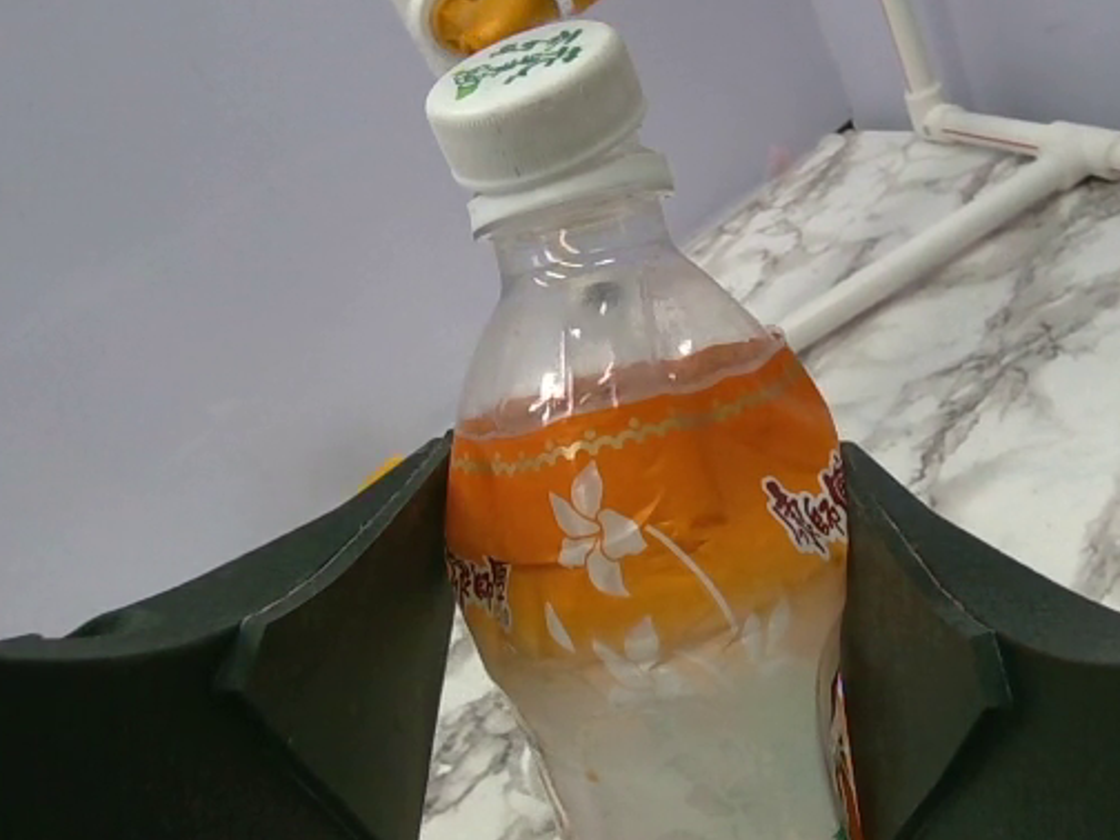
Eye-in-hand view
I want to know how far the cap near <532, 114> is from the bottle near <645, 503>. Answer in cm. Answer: distance from the cap near <532, 114> to the bottle near <645, 503> is roughly 5.1 cm
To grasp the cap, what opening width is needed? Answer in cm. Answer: The span of the cap from edge to edge is 2.8 cm.
